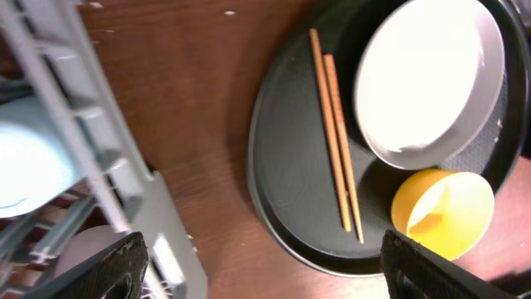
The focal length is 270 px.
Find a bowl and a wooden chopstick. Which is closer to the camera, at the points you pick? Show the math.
Bowl: pixel (428, 80), depth ≈ 30.9 cm
Wooden chopstick: pixel (316, 46), depth ≈ 26.5 cm
Depths: 26.5 < 30.9
Answer: wooden chopstick
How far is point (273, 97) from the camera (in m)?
0.274
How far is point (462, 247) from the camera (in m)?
0.339
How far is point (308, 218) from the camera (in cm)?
32.8
